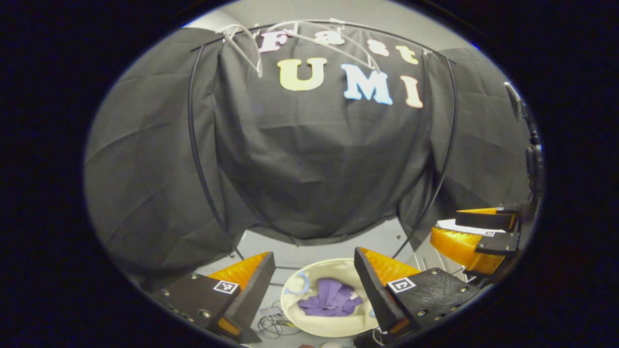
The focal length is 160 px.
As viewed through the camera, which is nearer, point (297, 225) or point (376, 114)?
point (376, 114)

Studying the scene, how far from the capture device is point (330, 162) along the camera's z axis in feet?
3.02

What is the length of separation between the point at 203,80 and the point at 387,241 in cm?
221.1

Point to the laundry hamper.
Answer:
[295,323]

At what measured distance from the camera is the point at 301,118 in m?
0.83

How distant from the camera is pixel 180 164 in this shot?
0.73 m

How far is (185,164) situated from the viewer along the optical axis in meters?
0.77

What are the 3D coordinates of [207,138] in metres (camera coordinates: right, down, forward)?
(-0.722, -0.300, 0.903)

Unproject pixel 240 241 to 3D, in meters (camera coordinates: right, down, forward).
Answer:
(-0.626, 0.679, 1.200)

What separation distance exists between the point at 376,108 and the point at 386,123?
4.94 inches

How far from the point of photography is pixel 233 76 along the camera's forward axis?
755mm

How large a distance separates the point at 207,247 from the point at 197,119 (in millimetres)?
1175

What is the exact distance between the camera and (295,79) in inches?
31.03

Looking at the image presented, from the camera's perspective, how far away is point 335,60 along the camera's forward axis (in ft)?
2.31

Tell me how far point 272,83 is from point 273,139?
1.422 ft

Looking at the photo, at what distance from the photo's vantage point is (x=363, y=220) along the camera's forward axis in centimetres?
122.0

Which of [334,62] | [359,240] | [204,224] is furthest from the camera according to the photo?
[359,240]

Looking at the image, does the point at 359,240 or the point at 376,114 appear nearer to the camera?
the point at 376,114
